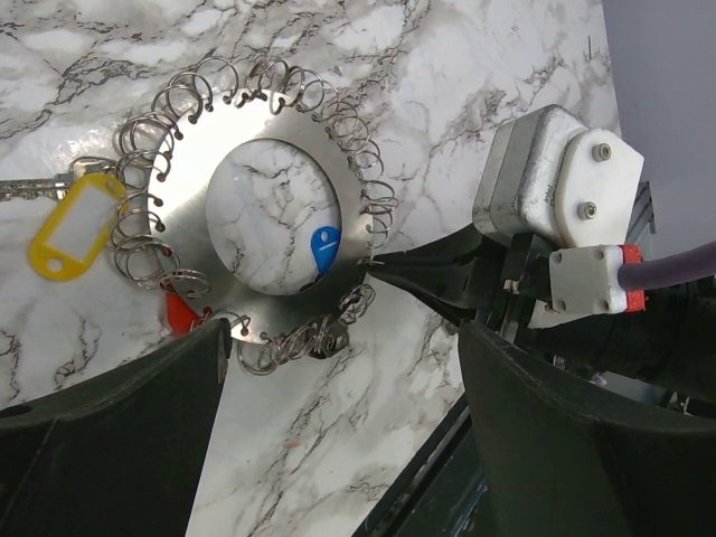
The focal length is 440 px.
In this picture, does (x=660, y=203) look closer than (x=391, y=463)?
No

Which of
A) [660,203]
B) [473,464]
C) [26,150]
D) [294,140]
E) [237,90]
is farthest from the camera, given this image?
[660,203]

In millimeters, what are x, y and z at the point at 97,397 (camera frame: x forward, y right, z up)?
(81, -49, -23)

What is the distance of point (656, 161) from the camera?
66.6 centimetres

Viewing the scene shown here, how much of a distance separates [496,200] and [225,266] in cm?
14.5

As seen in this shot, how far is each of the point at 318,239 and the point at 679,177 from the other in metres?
0.655

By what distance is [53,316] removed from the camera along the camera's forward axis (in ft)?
0.587

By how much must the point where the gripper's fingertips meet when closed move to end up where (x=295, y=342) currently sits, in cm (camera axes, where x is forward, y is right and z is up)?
(10.6, -3.1, -2.1)

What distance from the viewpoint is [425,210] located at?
0.337m

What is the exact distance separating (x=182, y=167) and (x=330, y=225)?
0.095 metres

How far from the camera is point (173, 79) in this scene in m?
0.207

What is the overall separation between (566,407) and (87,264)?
0.626ft

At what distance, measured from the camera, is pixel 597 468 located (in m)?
0.063

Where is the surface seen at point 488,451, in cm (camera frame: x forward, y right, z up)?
(11.7, 3.4, -4.8)

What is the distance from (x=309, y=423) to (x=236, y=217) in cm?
13.2

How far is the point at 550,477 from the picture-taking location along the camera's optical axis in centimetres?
7.8

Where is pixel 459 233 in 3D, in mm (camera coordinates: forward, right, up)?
(228, 51, 21)

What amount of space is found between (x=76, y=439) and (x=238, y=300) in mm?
163

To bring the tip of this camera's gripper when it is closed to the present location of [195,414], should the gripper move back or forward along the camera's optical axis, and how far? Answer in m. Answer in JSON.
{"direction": "back", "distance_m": 0.030}

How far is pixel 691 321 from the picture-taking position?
169 millimetres

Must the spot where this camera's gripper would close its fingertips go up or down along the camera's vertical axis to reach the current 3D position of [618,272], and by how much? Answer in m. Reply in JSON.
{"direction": "up", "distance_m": 0.019}

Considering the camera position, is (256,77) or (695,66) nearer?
(256,77)

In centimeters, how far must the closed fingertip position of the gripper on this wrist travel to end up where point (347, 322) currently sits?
13.0

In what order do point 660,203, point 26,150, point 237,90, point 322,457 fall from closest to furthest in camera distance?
point 26,150 < point 237,90 < point 322,457 < point 660,203

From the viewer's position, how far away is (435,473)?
36.3cm

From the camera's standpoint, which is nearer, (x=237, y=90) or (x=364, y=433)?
(x=237, y=90)

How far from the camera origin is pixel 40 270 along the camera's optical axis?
17.5 centimetres
